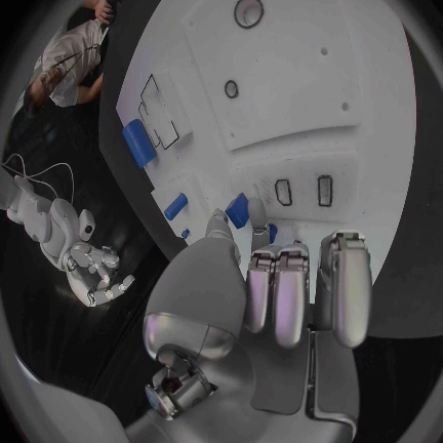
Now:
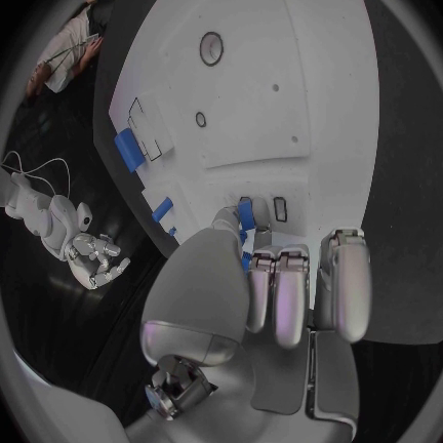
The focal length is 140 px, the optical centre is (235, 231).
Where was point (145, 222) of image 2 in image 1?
[153, 228]
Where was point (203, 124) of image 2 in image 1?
[234, 94]
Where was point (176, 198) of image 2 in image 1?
[192, 193]
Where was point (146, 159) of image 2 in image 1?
[157, 152]
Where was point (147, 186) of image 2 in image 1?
[156, 185]
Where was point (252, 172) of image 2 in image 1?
[292, 150]
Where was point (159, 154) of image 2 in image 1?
[175, 138]
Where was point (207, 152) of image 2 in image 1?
[237, 128]
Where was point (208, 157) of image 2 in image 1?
[238, 134]
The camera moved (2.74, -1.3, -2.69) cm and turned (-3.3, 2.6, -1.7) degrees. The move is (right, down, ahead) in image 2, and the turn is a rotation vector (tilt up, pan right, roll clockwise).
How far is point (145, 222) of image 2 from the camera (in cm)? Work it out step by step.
Same point in image 1: (153, 228)
Lens distortion: too large to triangulate
Estimated depth ≈ 50.2 cm
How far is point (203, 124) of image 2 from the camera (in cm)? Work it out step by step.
Same point in image 1: (234, 94)
Lens distortion: too large to triangulate
Estimated depth ≈ 11.2 cm
